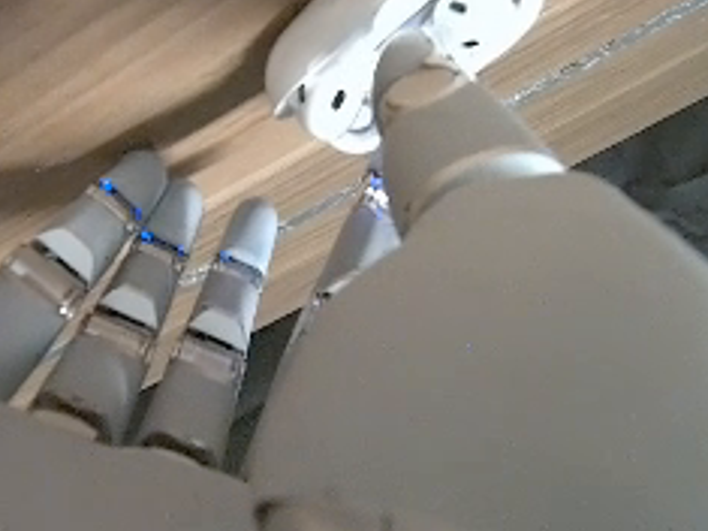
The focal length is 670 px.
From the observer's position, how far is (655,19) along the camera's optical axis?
23.5cm

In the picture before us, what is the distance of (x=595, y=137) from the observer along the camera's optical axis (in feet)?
1.122

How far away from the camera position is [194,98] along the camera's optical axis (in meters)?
0.129

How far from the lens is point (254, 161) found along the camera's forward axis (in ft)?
0.547

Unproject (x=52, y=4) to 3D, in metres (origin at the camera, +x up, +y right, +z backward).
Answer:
(0.035, -0.043, -0.090)

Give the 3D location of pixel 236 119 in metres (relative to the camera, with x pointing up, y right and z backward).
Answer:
(0.029, -0.026, -0.144)

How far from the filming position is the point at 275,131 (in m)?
0.158

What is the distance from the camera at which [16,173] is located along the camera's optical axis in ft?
0.392

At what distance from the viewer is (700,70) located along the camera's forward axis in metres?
0.333

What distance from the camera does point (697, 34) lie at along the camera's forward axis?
276 mm

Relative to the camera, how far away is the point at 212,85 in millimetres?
131
